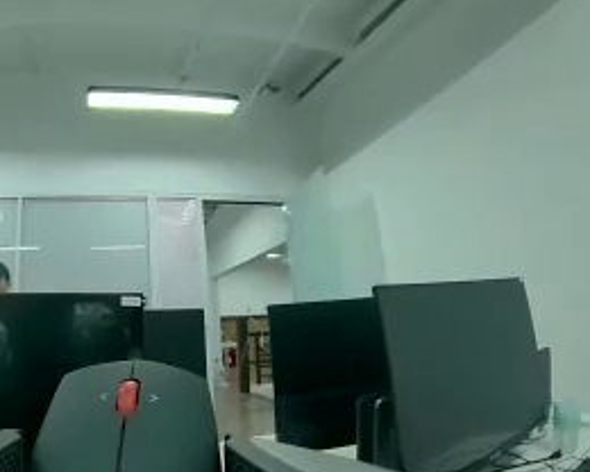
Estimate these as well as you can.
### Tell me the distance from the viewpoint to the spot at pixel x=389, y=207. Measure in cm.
roughly 285 cm

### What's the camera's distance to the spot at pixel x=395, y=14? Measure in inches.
roughly 103 in

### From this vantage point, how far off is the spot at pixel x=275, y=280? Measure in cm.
roughly 372 cm

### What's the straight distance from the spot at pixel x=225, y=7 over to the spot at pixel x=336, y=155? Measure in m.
roughly 1.62 m

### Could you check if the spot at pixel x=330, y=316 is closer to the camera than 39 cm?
no

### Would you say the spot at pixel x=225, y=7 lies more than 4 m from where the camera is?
no

